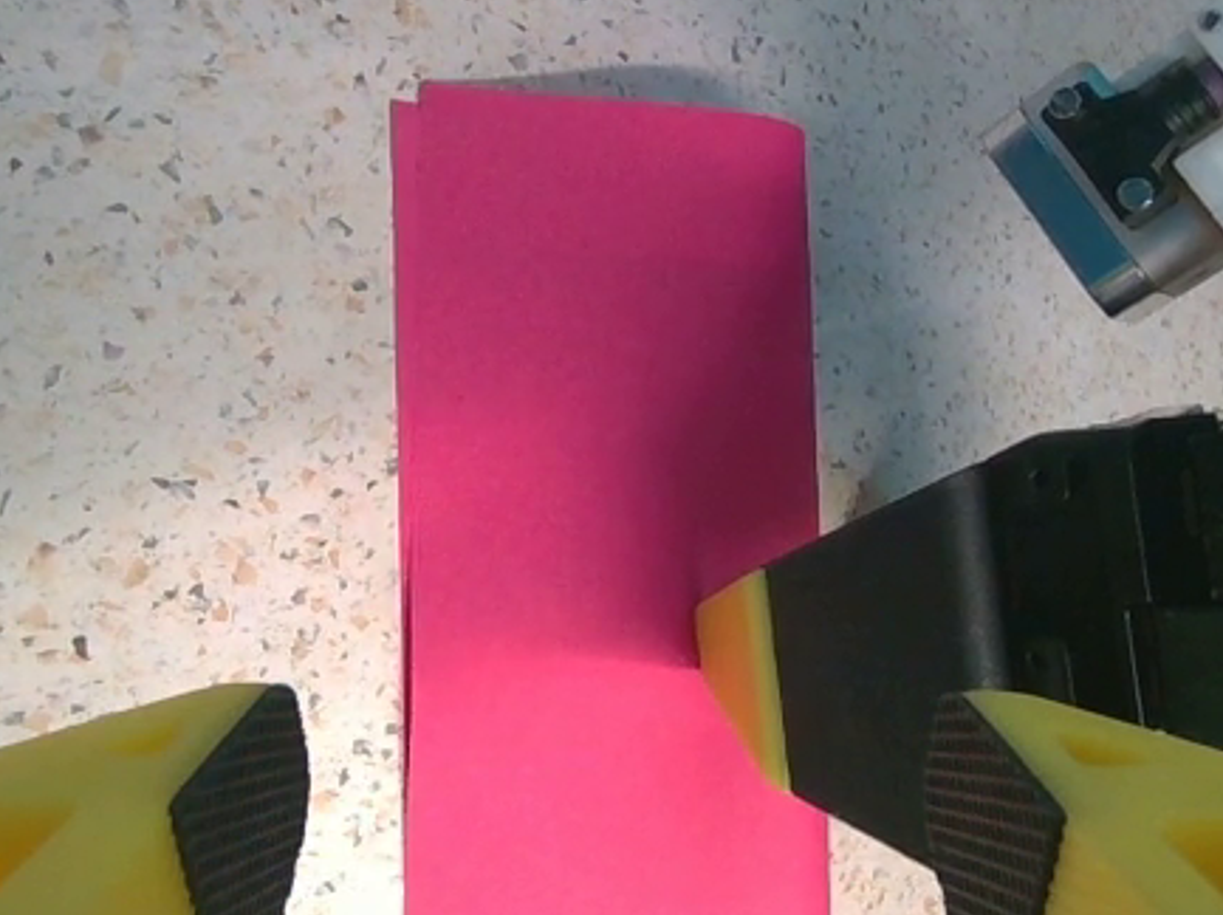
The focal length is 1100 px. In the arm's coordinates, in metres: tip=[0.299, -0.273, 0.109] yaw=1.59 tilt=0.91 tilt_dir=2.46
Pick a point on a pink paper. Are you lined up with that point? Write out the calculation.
Pink paper: at (597, 255)
Spot straight below the gripper: (208, 643)
Gap right in the image: about 0.071 m
Gap up in the image: about 0.072 m
Image right, in the arm's axes = (cos(yaw), sin(yaw)) = (cos(1.59), sin(1.59)) = (-0.019, 1.000)
Image up, in the arm's axes = (-sin(yaw), cos(yaw)) = (-1.000, -0.019)
Move = gap right * image right + gap up * image up = 0.071 * (-0.019, 1.000) + 0.072 * (-1.000, -0.019) = (-0.073, 0.070) m
Goal = tip + move = (0.299, -0.273) + (-0.073, 0.070) = (0.226, -0.203) m
Length of the move = sqrt((-0.073)^2 + 0.070^2) = 0.101 m
Lined up (within 0.02 m)? 0.101 >= 0.02, so no
